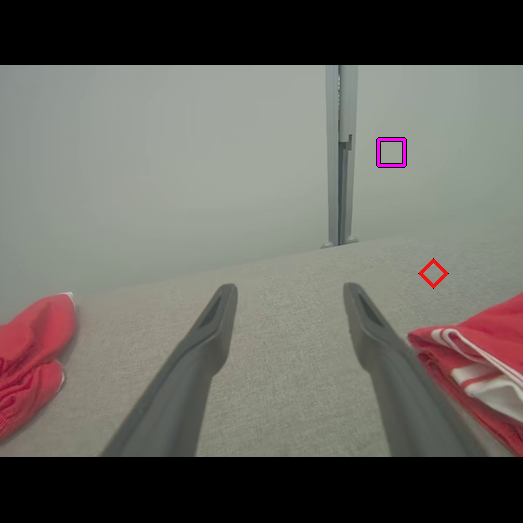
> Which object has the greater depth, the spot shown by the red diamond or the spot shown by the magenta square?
the spot shown by the magenta square
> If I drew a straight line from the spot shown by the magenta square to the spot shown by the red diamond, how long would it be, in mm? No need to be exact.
475 millimetres
